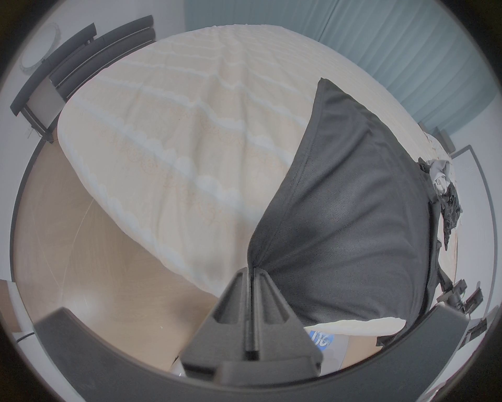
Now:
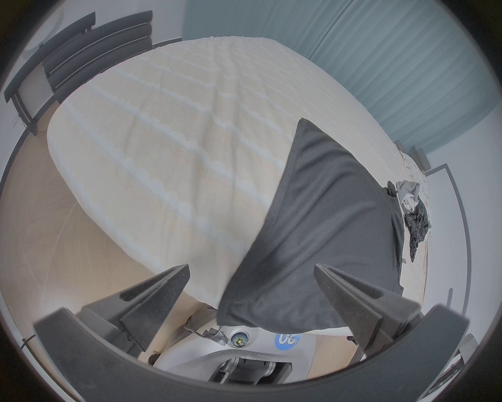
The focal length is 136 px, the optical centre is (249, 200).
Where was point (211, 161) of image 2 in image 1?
[218, 116]
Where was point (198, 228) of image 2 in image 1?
[199, 187]
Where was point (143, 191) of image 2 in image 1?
[140, 152]
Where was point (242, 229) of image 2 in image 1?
[258, 190]
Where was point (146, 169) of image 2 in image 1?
[144, 131]
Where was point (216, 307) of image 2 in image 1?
[221, 296]
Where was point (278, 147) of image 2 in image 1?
[297, 105]
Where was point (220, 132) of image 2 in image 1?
[227, 91]
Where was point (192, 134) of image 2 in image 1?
[196, 95]
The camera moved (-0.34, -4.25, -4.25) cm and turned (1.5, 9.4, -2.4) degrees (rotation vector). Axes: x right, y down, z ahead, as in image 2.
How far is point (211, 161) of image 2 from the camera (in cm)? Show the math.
Same point in image 1: (218, 116)
Lens distortion: too large to triangulate
Depth ≈ 18.0 cm
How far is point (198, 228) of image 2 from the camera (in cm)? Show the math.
Same point in image 1: (199, 187)
Lens distortion: small
Corrected for the turn = (199, 187) rotated by (-1.5, -9.4, 2.4) degrees = (173, 187)
Disparity in y = 187 − 228 = -41 px
Pixels from centre = 187 − 200 = -13 px
Depth = (focal length × move down − pixels from centre × move ahead) ÷ disparity = (136 × (-4.25) − (-13) × (-4.25)) ÷ (-41) = (-578 − 55.25) ÷ (-41) = -633.25 ÷ (-41) = 15.4 cm
